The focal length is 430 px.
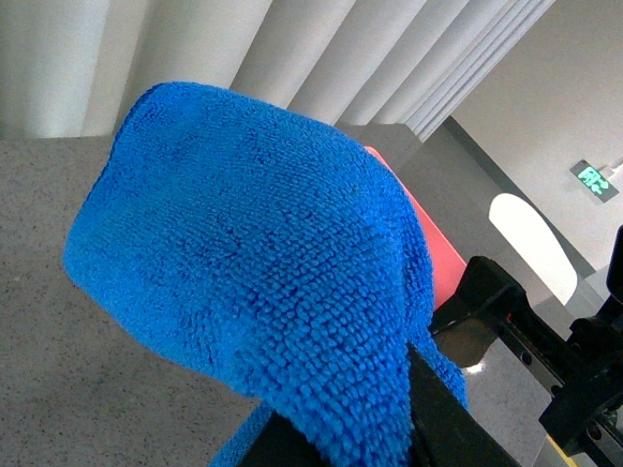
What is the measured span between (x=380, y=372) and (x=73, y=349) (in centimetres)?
38.5

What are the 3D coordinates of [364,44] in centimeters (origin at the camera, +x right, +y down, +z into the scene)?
(8.9, -32.0, 72.5)

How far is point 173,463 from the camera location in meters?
0.355

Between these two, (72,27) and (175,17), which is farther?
(175,17)

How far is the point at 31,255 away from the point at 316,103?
55.8 centimetres

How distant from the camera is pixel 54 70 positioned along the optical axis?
0.456 m

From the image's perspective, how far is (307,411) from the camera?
0.213 ft

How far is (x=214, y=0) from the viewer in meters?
0.489

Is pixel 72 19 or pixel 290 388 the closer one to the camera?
pixel 290 388

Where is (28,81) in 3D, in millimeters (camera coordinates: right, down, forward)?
(-315, -169, 474)

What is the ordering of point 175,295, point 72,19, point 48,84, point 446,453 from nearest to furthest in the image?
point 446,453, point 175,295, point 72,19, point 48,84

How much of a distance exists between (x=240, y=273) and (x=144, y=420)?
34.9 cm

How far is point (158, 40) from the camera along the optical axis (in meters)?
0.517

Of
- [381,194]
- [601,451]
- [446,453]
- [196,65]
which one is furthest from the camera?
[196,65]

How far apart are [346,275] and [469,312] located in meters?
0.166

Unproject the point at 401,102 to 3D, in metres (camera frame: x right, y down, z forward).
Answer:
(0.217, -0.316, 1.031)

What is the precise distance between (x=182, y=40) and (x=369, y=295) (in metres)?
0.537

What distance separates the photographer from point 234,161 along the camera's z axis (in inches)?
4.63

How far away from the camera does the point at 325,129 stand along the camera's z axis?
12.9 cm

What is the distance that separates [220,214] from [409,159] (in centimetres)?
100.3

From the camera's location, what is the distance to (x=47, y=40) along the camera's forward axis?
1.421 ft

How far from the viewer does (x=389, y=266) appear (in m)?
0.086
